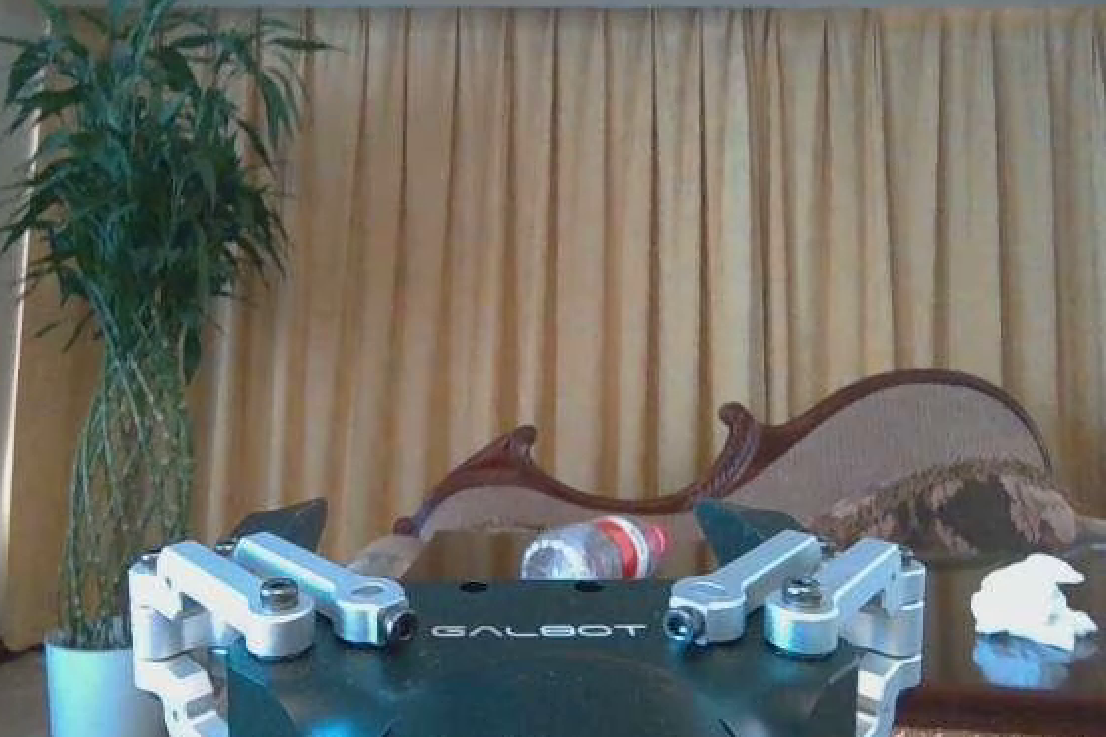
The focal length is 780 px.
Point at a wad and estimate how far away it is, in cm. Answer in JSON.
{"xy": [1031, 600], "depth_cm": 56.8}
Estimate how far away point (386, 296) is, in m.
2.687
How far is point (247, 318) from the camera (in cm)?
270.0
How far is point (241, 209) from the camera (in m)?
2.090
